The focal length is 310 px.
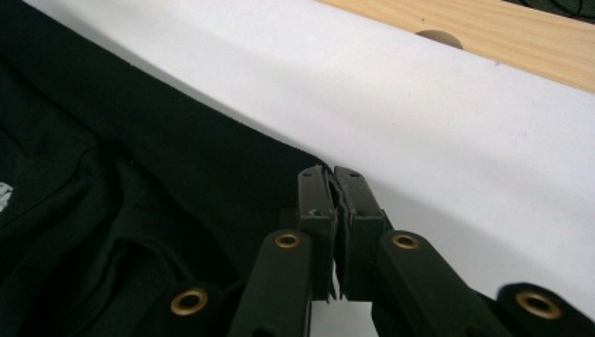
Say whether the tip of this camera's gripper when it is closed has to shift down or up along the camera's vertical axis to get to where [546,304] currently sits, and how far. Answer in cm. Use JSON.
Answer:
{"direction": "down", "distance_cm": 1.7}

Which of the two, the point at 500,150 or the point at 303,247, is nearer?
the point at 303,247

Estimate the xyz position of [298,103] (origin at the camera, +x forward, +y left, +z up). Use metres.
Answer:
(0.230, -0.001, 0.049)

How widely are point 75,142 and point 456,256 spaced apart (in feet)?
0.87

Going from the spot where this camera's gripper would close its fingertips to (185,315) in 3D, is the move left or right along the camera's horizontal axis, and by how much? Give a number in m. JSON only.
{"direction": "left", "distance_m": 0.028}

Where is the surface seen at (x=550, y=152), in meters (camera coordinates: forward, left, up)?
(0.187, -0.157, 0.010)

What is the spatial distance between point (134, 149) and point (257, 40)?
13.8 centimetres

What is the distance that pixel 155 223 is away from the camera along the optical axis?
18.1cm

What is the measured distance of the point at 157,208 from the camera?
0.622 feet

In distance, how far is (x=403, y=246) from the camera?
66 mm

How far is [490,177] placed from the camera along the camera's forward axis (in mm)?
185

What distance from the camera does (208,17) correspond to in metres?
0.29

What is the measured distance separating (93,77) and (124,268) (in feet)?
0.52

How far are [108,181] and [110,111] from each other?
61 mm

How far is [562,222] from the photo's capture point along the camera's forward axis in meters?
0.17

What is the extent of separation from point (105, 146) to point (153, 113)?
0.138ft

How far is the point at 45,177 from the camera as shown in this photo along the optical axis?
8.23 inches

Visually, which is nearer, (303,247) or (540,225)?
(303,247)

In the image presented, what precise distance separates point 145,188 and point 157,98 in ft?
0.24

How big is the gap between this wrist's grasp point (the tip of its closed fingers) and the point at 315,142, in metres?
0.10

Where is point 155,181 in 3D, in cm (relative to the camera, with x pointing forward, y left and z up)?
(20.4, 9.5, -0.9)

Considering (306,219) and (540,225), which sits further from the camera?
(540,225)

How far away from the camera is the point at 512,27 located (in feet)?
0.86

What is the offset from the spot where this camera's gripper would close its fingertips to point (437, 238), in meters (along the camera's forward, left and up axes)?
(0.062, -0.072, -0.033)

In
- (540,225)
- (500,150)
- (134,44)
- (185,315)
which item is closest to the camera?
(185,315)

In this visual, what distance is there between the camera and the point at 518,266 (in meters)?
0.16

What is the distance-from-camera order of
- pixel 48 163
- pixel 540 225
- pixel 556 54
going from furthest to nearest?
1. pixel 556 54
2. pixel 48 163
3. pixel 540 225
